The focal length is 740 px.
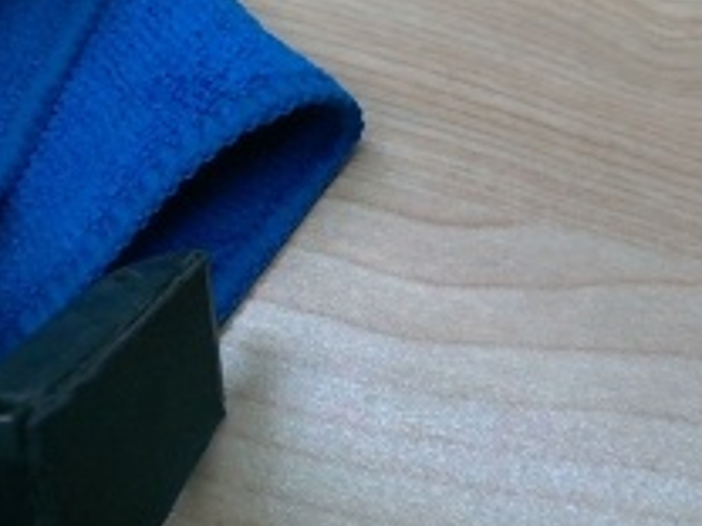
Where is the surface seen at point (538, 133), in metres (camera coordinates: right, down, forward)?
(0.031, -0.021, 0.116)

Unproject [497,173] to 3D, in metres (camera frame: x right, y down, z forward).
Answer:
(0.023, -0.014, 0.114)

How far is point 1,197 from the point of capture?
0.105 meters

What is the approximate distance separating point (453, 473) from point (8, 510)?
0.055m

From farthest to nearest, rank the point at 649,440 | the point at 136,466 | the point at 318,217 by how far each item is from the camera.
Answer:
1. the point at 318,217
2. the point at 649,440
3. the point at 136,466

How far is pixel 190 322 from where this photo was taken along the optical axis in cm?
8.2

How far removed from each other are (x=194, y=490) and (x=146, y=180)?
0.041 m

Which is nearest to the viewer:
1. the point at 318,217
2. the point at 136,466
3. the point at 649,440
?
the point at 136,466

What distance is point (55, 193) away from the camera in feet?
0.346

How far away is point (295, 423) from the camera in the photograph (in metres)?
0.104

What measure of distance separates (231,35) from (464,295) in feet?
0.177

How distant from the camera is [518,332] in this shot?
103 millimetres

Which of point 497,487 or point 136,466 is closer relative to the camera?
point 136,466

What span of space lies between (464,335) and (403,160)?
0.102ft

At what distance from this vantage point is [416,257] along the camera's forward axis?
11.0cm

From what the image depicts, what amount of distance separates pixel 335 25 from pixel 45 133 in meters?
0.050

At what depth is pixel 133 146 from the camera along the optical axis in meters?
0.108

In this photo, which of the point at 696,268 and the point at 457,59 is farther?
the point at 457,59

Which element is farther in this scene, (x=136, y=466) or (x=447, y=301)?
(x=447, y=301)

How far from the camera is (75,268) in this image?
95 mm

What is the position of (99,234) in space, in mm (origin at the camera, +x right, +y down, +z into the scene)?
(-30, -4, 95)

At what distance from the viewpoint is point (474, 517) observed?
0.095 meters

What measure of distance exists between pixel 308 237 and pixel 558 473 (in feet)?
0.164
